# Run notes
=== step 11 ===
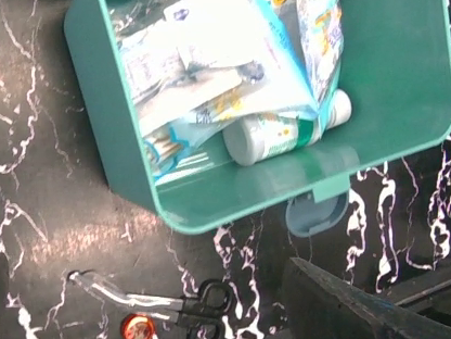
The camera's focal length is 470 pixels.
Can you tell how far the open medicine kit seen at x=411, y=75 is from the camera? 35.4 cm.
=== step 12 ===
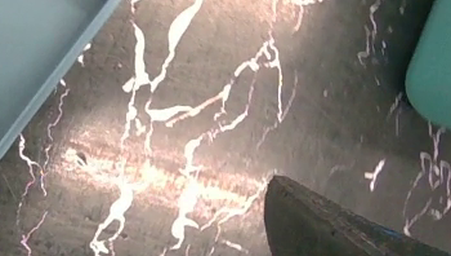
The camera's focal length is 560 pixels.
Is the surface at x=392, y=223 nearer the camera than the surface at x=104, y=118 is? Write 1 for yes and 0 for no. 0
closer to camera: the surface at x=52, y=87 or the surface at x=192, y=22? The surface at x=52, y=87.
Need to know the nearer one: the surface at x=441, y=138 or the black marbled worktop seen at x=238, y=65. The black marbled worktop seen at x=238, y=65.
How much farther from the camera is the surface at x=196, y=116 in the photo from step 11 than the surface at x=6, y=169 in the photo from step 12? 5.8 cm.
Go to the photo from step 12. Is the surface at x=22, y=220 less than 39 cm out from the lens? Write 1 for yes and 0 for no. 1
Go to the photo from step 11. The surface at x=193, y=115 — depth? 31.4 cm.
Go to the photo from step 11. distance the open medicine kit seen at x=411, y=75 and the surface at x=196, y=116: 15.5 cm.
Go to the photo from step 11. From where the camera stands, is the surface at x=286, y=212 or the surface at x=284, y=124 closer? The surface at x=286, y=212.
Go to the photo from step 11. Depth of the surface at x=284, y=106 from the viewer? 33.0 cm.
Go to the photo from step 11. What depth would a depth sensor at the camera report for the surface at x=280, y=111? 33.5 cm.
